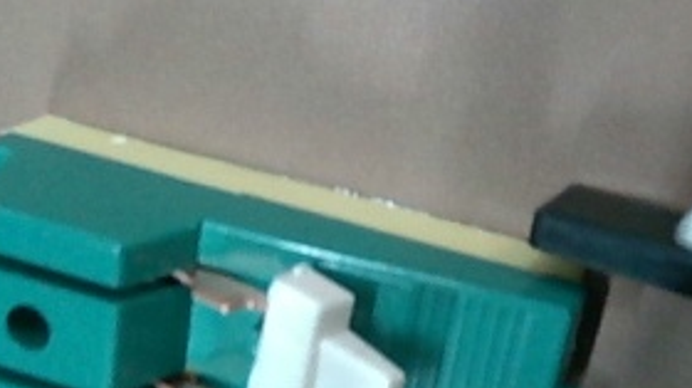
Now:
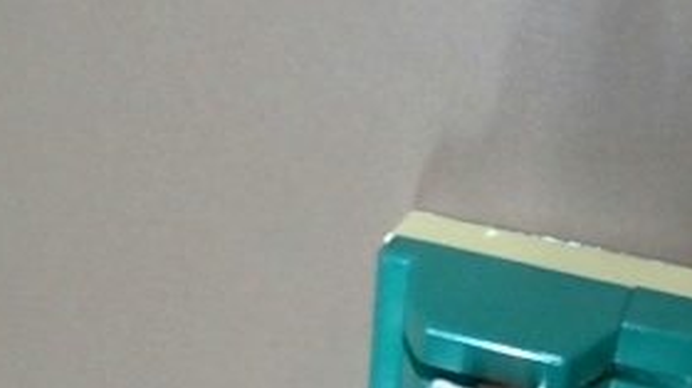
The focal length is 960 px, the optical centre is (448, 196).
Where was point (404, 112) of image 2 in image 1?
[36, 9]
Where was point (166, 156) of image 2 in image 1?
out of view
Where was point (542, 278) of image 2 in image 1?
[145, 180]
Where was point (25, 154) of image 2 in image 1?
out of view
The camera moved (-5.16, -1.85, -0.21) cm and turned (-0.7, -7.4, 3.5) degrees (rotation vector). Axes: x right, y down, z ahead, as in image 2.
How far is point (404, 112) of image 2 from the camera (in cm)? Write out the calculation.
Match in image 1: (36, 9)
Lens distortion: small
Without the rotation = (36, 9) rotated by (0.7, 7.4, -3.5) degrees = (165, 26)
Disparity in x = 165 - 404 = -239 px
Pixels from centre = 165 - 448 = -283 px
Depth = (focal length × move right - pixels from centre × move ahead) / disparity = (960 × (-5.16) - (-283) × (-0.21)) / (-239) = (-4953.6 - 59.43) / (-239) = -5013.03 / (-239) = 21.0 cm
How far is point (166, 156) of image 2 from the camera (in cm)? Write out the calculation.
Match in image 1: out of view, so can't triangulate
Depth by eye ≈ 22.9 cm
